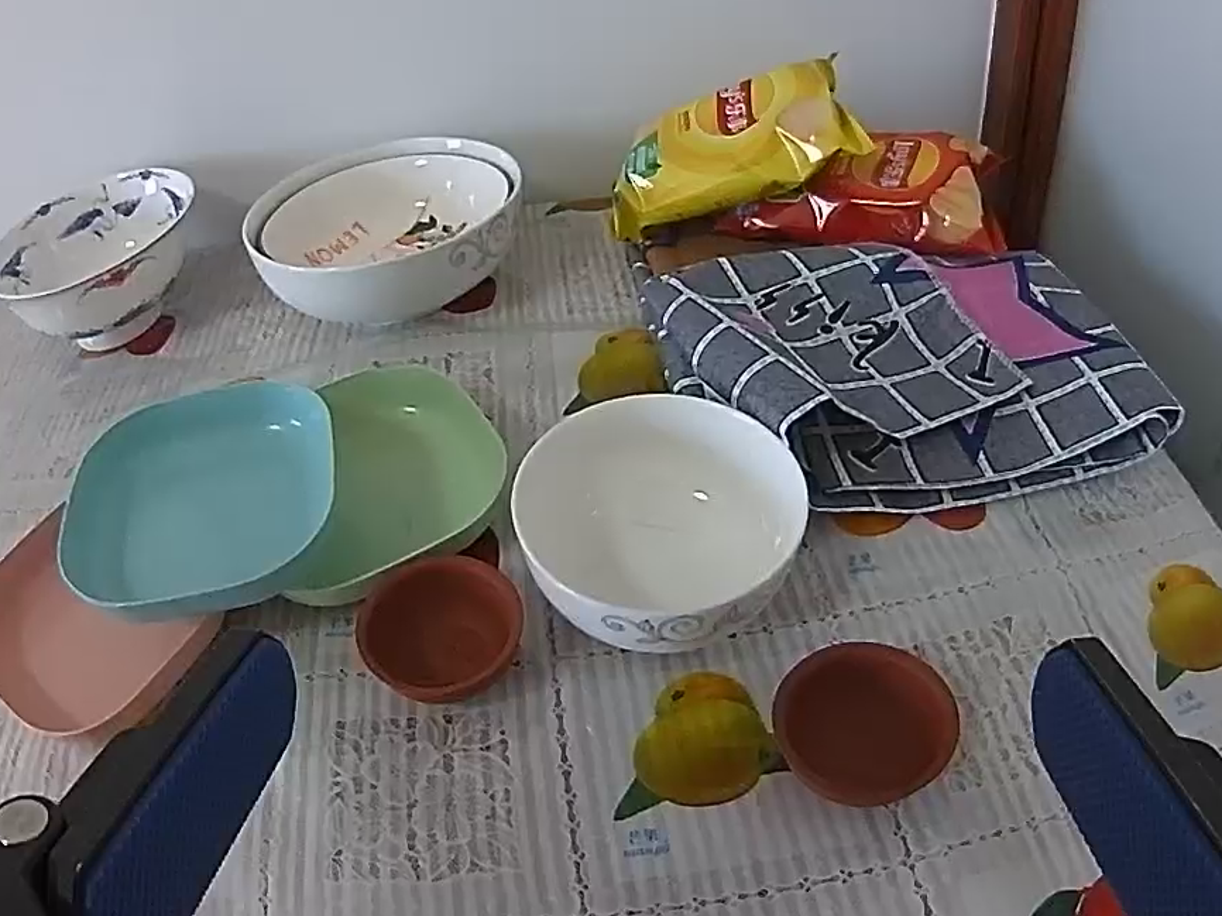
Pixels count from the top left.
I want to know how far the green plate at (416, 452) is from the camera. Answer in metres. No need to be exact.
About 0.46 m.
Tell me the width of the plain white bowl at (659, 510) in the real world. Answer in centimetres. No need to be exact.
Somewhere near 12 cm.
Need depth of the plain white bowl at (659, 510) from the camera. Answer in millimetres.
395 mm, roughly.
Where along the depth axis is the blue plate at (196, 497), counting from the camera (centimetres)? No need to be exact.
The camera is 39 cm from the blue plate at (196, 497).
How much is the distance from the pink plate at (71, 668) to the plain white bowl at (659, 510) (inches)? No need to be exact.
Around 12 in.
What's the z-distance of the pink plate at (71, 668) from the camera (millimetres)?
I'd estimate 338 mm.
